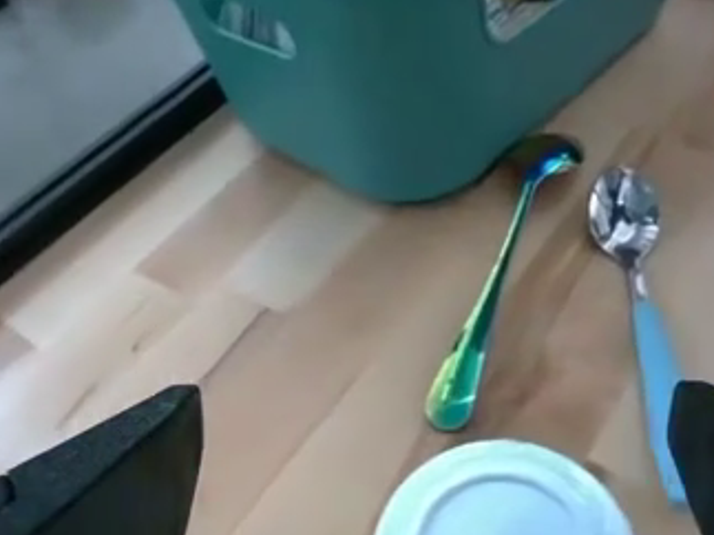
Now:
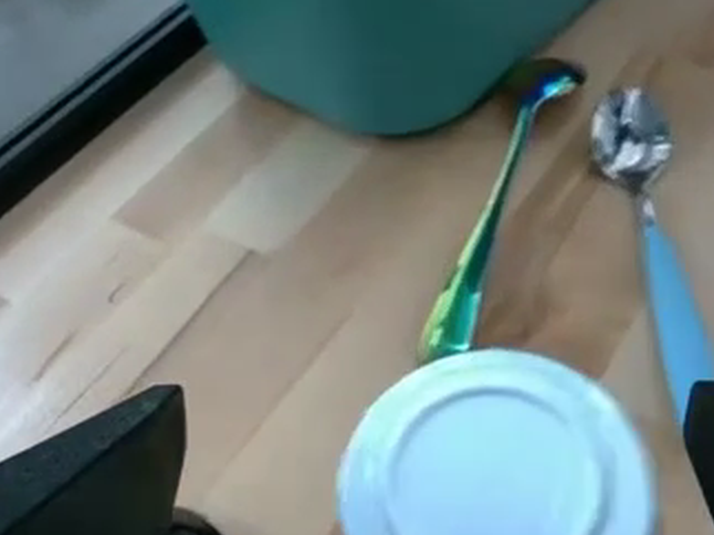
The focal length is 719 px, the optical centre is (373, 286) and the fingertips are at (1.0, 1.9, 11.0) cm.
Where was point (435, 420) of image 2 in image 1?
[455, 501]
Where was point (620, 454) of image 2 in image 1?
out of view
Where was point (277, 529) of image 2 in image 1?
out of view
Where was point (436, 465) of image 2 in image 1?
out of view
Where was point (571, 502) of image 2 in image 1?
out of view
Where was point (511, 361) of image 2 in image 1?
[521, 452]
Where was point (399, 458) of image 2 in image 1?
[424, 534]
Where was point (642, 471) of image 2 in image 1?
out of view
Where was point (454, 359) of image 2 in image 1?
[470, 446]
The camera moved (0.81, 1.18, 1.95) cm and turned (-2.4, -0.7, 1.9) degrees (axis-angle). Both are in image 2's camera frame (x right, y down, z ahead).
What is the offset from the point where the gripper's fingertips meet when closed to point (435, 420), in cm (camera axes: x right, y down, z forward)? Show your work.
Same point in image 1: (455, 501)
Lens distortion: small
Without the rotation = (455, 501) rotated by (2.4, 0.7, -1.9) degrees = (469, 466)
Parallax in y = 466 - 420 = 46 px
Pixels from centre = 466 - 286 = 180 px
Depth = (focal length × move down - pixels from centre × move ahead) / parallax = (719 × 1.18 - 180 × 1.95) / 46 = (848.42 - 351) / 46 = 497.42 / 46 = 10.8 cm
Right of the camera = (x - centre x) × depth / focal length = (435 - 373) × 10.8 / 719 = 0.9 cm
Down from the camera = (y - centre y) × depth / focal length = (420 - 286) × 10.8 / 719 = 2.0 cm
Offset = (right, down, depth) - fingertips = (0.9, 2.0, 10.8) - (1.0, 1.9, 11.0) = (-0.1, 0.1, -0.2) cm
If I closed now, would that point be between the fingertips? yes
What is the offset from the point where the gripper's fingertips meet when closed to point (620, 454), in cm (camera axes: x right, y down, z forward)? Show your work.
Same point in image 1: out of view, so can't triangulate
Estimated depth ≈ 10.1 cm
Right of the camera = (x - centre x) × depth / focal length = (620 - 373) × 10.1 / 719 = 3.5 cm
Down from the camera = (y - centre y) × depth / focal length = (454 - 286) × 10.1 / 719 = 2.4 cm
Offset = (right, down, depth) - fingertips = (3.5, 2.4, 10.1) - (1.0, 1.9, 11.0) = (2.5, 0.5, -0.9) cm
If I closed now, would that point be between the fingertips? maybe
